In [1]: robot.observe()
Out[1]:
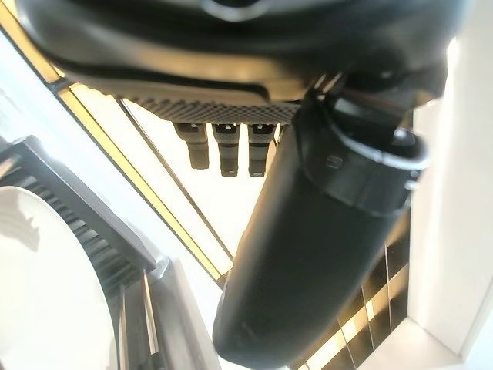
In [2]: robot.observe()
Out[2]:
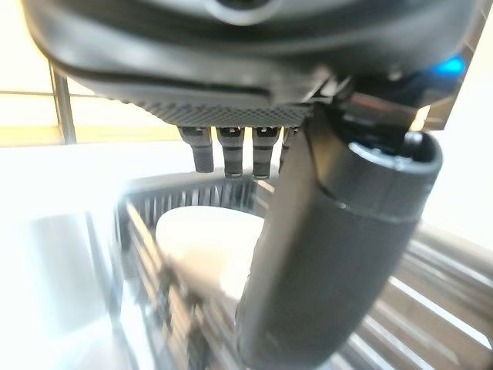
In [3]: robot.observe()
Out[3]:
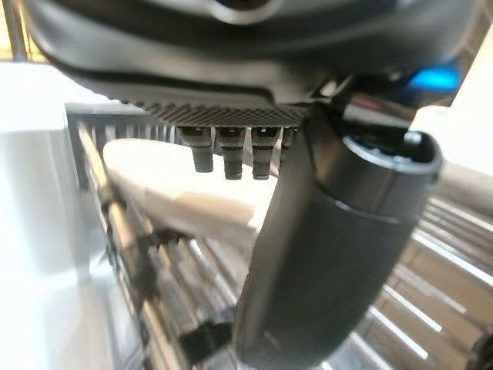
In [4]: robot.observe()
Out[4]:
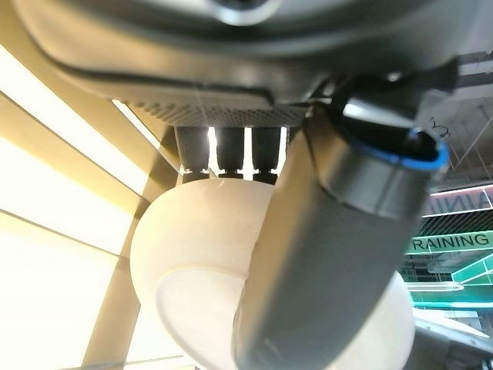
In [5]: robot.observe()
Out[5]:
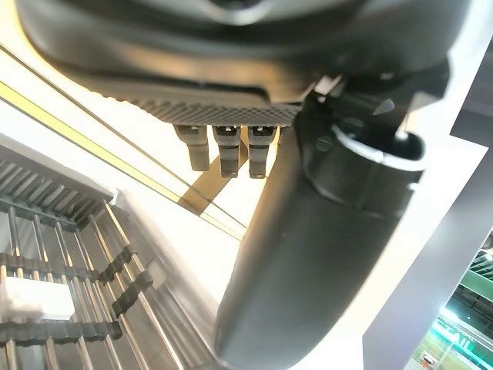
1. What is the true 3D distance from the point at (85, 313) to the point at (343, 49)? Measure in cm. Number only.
33.9
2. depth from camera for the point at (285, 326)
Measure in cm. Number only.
8.0
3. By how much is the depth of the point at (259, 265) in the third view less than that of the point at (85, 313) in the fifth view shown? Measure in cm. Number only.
18.5
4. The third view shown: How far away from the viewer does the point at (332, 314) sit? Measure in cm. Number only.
7.0
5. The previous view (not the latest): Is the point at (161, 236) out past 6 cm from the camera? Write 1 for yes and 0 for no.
1
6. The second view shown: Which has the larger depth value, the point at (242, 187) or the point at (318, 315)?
point at (242, 187)
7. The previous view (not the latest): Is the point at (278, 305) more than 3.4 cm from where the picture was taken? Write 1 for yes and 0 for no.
1
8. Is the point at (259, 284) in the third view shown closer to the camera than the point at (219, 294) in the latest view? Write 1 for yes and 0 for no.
1
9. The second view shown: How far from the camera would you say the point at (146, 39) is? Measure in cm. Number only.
4.3
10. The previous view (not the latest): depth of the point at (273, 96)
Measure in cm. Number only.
7.0
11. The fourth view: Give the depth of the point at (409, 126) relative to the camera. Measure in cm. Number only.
7.1
